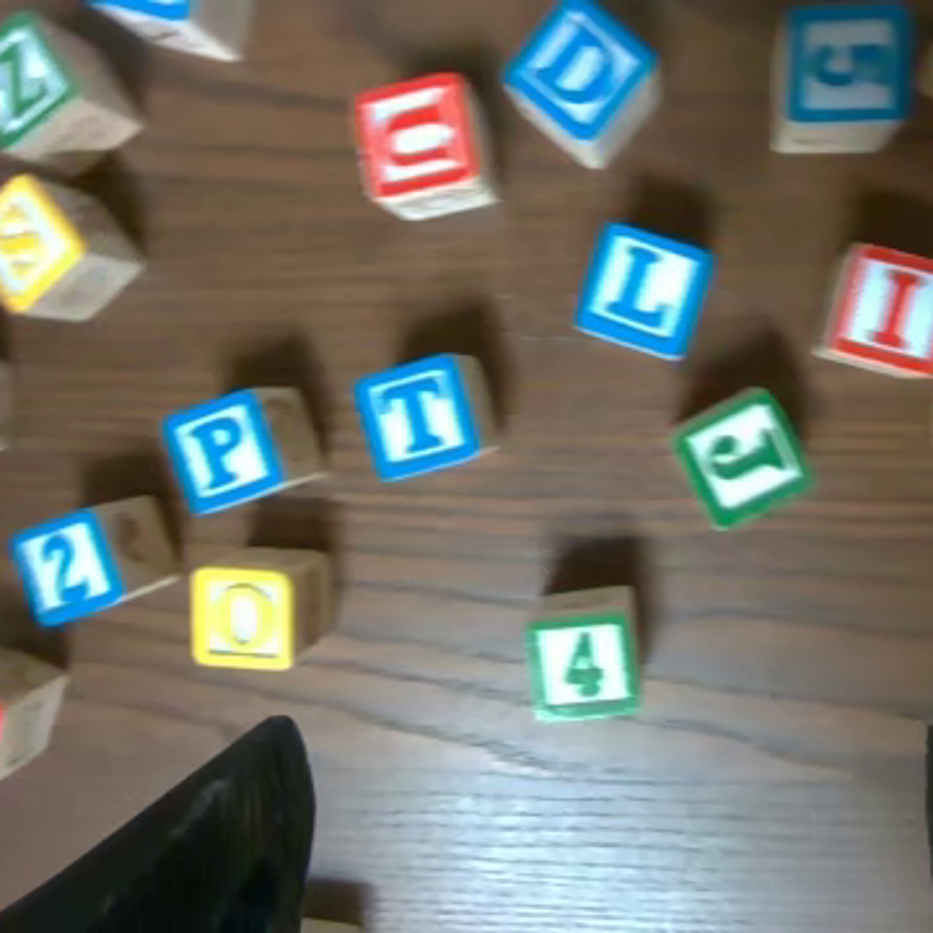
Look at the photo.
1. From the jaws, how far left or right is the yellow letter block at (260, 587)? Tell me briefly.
I'd say 9.9 centimeters left.
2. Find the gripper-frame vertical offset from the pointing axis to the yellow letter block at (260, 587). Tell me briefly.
It's 6.4 centimeters down in the gripper's frame.
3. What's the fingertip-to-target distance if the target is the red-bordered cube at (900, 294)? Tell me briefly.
It's 17.0 centimeters.
